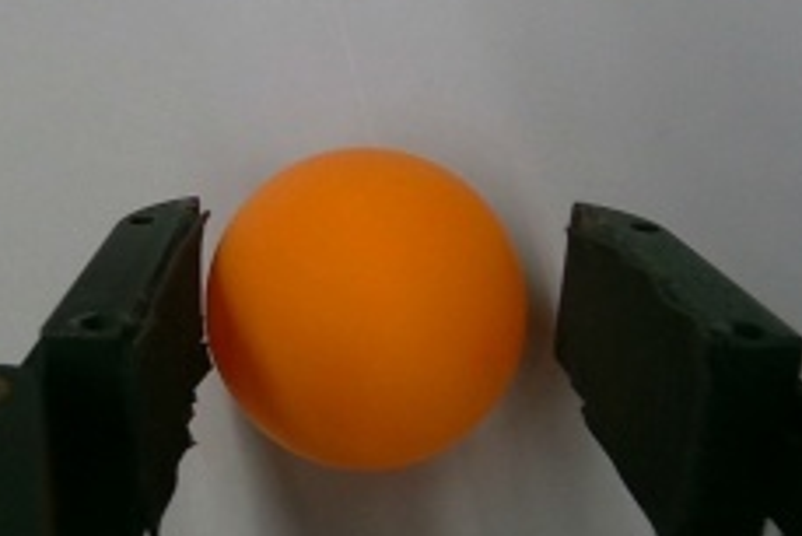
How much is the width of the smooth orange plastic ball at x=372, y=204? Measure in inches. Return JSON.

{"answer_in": 1.4}

